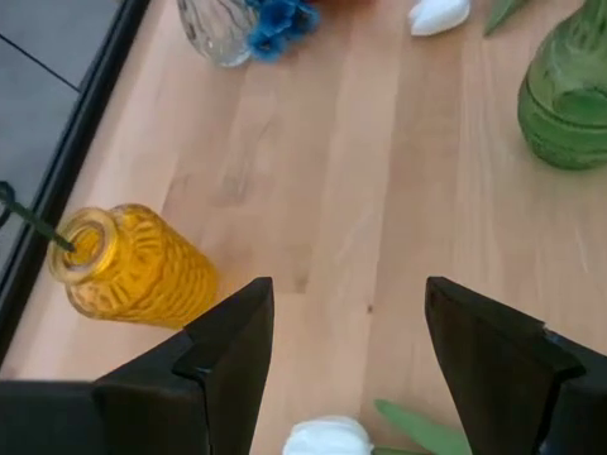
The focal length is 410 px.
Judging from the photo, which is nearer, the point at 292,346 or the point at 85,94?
the point at 292,346

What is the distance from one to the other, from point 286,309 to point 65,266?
135mm

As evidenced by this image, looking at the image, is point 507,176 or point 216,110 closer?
point 507,176

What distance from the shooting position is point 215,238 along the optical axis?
12.65 inches

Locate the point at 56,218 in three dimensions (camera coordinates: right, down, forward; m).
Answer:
(-0.229, -0.009, 0.383)

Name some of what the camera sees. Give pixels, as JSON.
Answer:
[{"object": "clear vase", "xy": [215, 29]}, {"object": "white bud", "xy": [329, 437]}]

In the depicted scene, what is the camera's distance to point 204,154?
36.0 cm

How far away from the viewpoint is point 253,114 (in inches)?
14.17

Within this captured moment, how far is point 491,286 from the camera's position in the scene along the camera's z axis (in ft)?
0.795

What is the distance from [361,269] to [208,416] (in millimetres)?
218

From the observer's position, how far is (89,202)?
38.1 cm

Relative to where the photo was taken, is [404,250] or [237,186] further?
[237,186]

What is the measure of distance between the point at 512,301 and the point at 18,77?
2762 millimetres

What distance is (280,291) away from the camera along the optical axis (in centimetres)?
28.6

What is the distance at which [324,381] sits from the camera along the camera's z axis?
25.3 centimetres

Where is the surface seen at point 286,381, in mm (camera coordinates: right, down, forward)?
(-11, 98, 260)

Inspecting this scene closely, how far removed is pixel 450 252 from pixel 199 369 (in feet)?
0.737

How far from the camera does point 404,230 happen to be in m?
0.274
